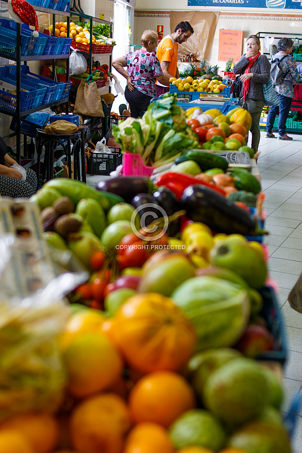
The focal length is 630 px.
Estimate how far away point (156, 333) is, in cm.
89.0
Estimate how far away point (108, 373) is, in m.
0.879
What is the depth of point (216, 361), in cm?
90.0
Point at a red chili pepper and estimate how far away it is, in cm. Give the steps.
Pixel: (183, 183)
Edges: (157, 179), (222, 189)
Span in pixels = √((222 − 157)² + (189 − 179)²) = 66 px
Real span ≈ 15.3 cm
Distance from the camera = focal length × real span ÷ span in pixels = 630 × 15.3 ÷ 66 = 146.0 cm
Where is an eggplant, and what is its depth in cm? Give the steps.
Pixel: (217, 212)
Edges: (182, 194), (263, 231)
Span in pixels = √((263 − 182)² + (231 − 194)²) = 89 px
Real span ≈ 18.4 cm
Distance from the camera = focal length × real span ÷ span in pixels = 630 × 18.4 ÷ 89 = 130.2 cm
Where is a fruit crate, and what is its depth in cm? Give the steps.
Pixel: (273, 327)
Edges: (268, 286), (282, 365)
Span in pixels = √((282 − 268)² + (365 − 286)²) = 80 px
Real span ≈ 13.5 cm
Distance from the camera = focal length × real span ÷ span in pixels = 630 × 13.5 ÷ 80 = 106.3 cm
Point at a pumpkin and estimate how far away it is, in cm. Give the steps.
Pixel: (152, 333)
Edges: (119, 309), (188, 358)
Span in pixels = √((188 − 119)² + (358 − 309)²) = 85 px
Real span ≈ 12.0 cm
Distance from the camera = focal length × real span ÷ span in pixels = 630 × 12.0 ÷ 85 = 88.9 cm
